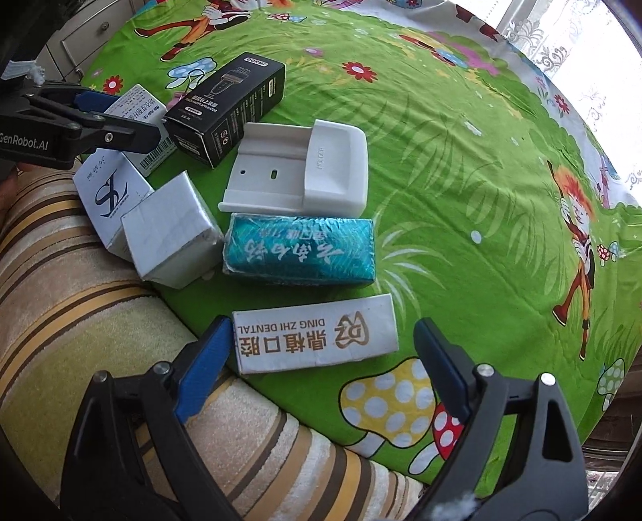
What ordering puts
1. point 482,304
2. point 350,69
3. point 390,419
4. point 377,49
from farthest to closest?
point 377,49, point 350,69, point 482,304, point 390,419

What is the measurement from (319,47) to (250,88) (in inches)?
6.14

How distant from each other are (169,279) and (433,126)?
225 millimetres

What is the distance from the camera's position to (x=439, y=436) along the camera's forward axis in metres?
0.111

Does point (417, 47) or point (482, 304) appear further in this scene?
point (417, 47)

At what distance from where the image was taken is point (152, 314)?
10.5cm

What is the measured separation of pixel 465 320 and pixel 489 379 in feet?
0.273

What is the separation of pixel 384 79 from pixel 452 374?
0.250 m

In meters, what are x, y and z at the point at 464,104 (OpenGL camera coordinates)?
(0.154, 0.161, -0.208)

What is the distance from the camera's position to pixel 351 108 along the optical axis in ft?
0.582

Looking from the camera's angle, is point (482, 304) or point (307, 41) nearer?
point (482, 304)

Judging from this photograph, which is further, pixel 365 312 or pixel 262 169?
pixel 262 169

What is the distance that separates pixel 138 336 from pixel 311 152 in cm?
13.1

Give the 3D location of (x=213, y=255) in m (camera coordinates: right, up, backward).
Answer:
(-0.055, -0.003, -0.113)

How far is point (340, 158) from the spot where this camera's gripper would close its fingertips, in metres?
0.087

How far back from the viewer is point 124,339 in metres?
0.077

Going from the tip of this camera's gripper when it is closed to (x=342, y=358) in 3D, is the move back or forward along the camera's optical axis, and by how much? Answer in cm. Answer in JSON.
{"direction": "back", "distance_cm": 2.1}

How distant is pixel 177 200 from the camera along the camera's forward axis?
9.1 cm

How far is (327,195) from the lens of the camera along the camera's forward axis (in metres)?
0.122

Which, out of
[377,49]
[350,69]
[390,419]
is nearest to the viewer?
[390,419]

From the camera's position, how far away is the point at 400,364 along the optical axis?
0.409ft

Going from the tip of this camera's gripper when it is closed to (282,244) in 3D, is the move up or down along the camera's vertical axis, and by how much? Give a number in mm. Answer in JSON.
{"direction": "up", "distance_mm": 38}

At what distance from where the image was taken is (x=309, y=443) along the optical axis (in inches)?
3.75

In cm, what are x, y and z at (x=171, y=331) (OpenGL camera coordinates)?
(-8.0, -4.3, -10.6)

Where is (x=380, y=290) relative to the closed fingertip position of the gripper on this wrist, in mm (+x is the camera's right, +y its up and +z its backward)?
(30, 13, -7)

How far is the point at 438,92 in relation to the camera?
207mm

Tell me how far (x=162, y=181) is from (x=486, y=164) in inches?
10.41
